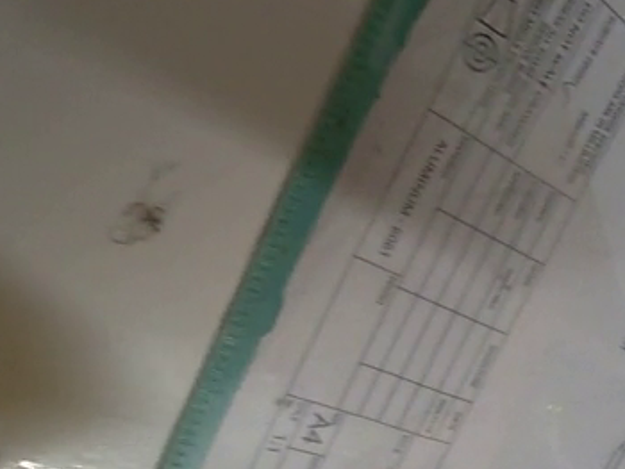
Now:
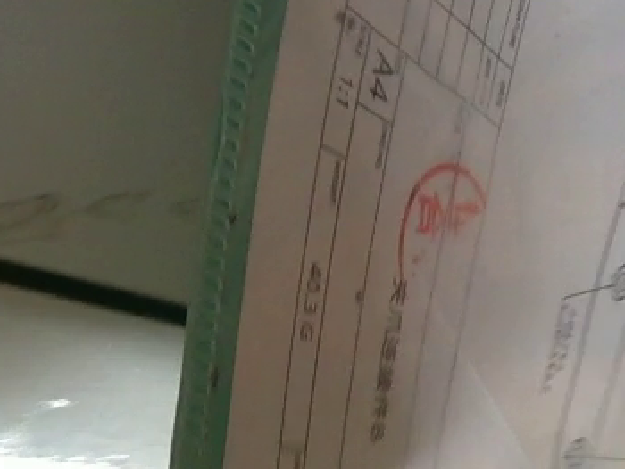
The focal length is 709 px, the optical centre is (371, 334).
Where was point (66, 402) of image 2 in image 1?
out of view
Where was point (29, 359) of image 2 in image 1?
out of view
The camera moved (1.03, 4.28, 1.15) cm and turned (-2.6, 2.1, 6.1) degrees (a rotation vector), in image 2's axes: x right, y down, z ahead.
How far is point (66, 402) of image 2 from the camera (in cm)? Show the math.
In image 1: out of view, so can't triangulate
Depth by eye ~ 11.9 cm
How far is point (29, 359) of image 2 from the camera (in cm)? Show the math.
In image 1: out of view, so can't triangulate
Depth by eye ~ 11.3 cm
